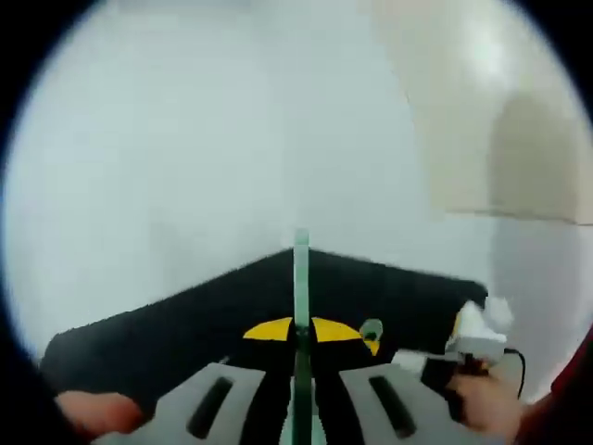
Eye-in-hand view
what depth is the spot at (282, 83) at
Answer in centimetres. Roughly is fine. That's 62 centimetres.
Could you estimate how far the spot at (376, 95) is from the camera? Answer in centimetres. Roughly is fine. I'd say 40 centimetres.
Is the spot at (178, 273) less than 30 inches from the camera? yep
